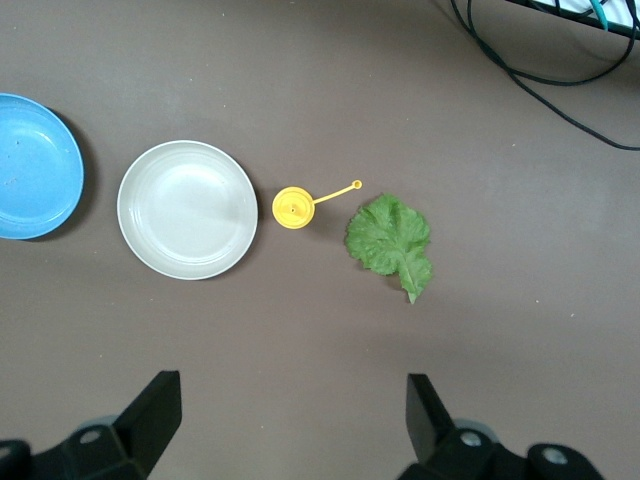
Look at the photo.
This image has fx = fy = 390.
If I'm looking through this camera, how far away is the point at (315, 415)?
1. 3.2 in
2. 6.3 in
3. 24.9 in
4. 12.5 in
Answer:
3.
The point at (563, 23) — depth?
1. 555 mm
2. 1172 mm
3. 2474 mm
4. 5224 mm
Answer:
1.
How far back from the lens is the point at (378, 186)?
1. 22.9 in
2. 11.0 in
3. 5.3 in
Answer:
1.
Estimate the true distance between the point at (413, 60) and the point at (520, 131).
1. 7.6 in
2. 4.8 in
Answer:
1.
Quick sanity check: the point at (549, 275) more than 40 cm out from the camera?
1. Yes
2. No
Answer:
1.
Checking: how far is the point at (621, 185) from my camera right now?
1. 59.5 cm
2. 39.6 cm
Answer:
1.
